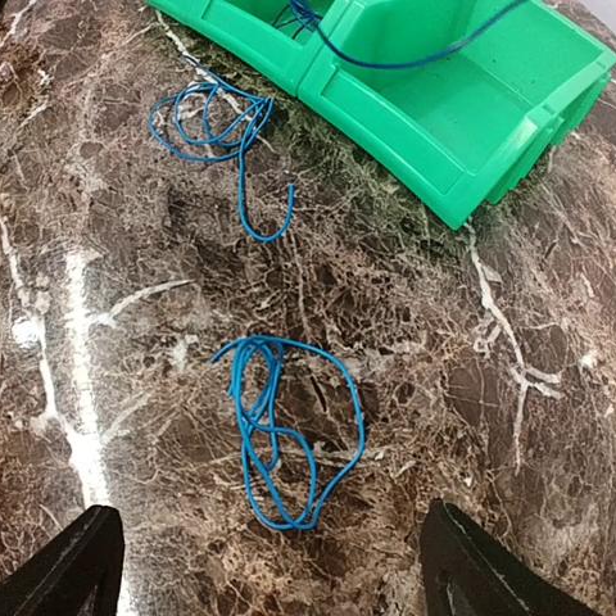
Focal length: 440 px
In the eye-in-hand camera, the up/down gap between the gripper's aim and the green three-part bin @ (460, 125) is 9 cm up.
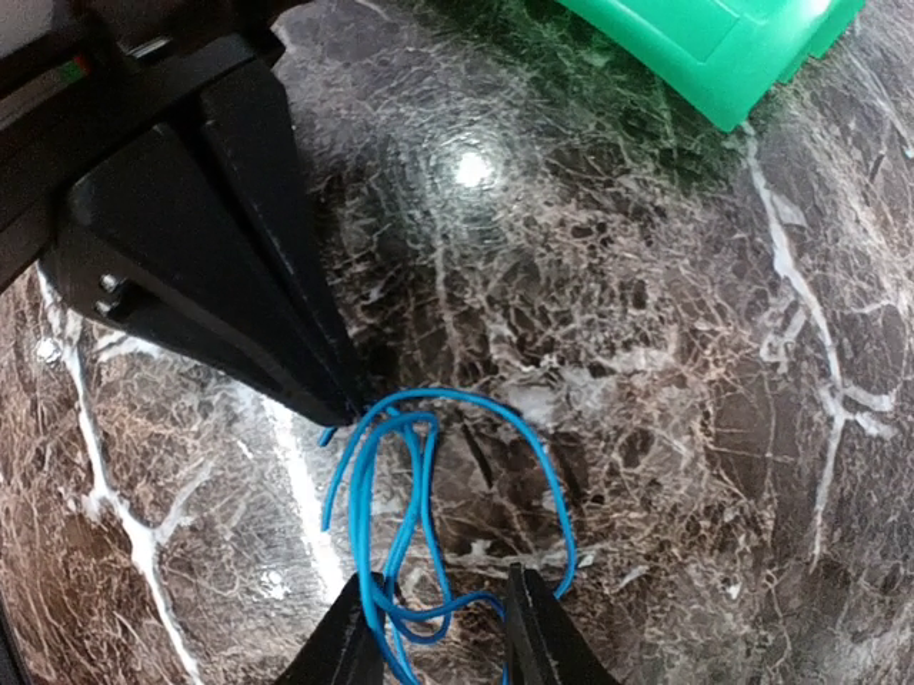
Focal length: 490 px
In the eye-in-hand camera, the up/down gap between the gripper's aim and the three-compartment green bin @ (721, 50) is 11 cm up.
